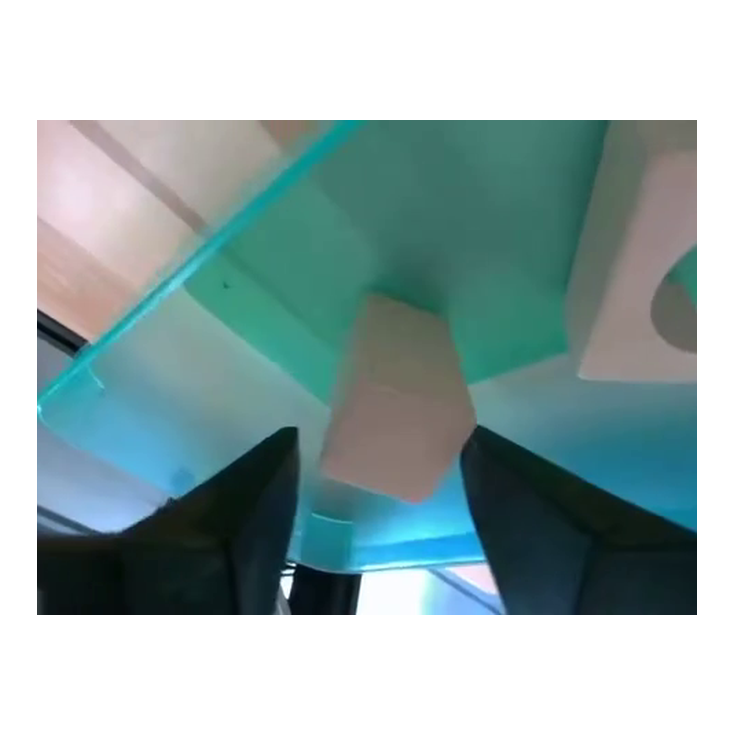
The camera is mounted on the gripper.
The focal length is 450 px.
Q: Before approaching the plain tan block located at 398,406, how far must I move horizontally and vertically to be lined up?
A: Right: 3 millimetres and up: 14 millimetres
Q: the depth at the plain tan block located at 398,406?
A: Around 98 millimetres
